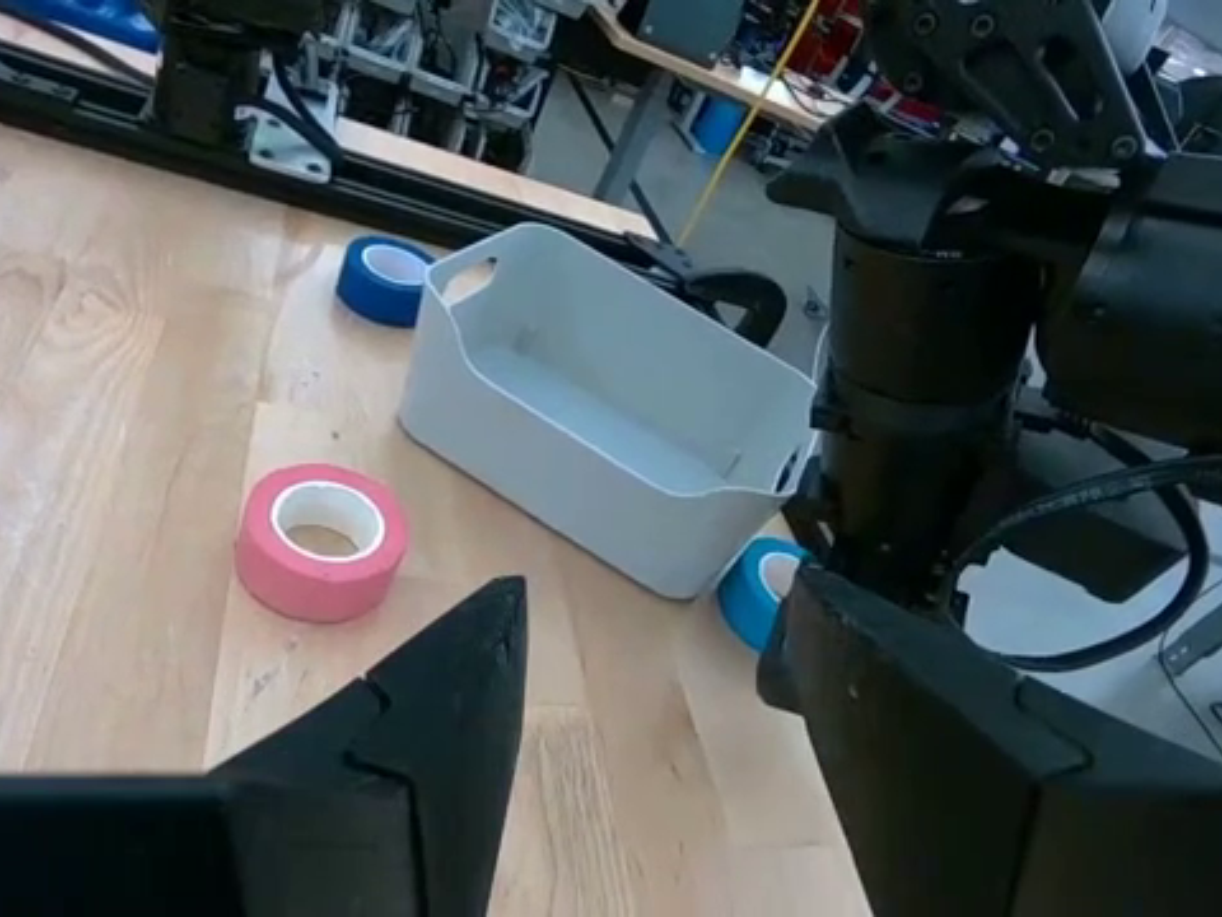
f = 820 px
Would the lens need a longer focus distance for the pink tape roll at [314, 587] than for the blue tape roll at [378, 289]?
No.

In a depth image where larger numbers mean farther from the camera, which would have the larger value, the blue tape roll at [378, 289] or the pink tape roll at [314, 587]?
The blue tape roll.

